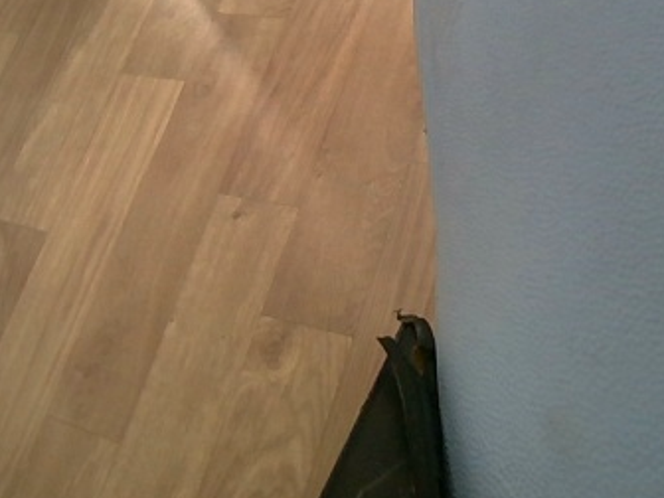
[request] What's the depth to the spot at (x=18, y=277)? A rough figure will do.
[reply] In camera coordinates, the spot at (x=18, y=277) has a depth of 0.95 m.
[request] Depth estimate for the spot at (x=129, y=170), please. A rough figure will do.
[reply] From the viewpoint of this photo, the spot at (x=129, y=170) is 0.94 m away.
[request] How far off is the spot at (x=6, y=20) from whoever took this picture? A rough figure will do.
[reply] From the viewpoint of this photo, the spot at (x=6, y=20) is 1.15 m away.
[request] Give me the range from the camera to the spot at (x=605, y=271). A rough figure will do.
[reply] Seen from the camera, the spot at (x=605, y=271) lies at a depth of 0.07 m.
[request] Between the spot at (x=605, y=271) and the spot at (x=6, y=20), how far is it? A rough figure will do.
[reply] The spot at (x=6, y=20) and the spot at (x=605, y=271) sit about 1.24 m from each other.
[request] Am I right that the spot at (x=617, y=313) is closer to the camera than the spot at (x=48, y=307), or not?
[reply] yes
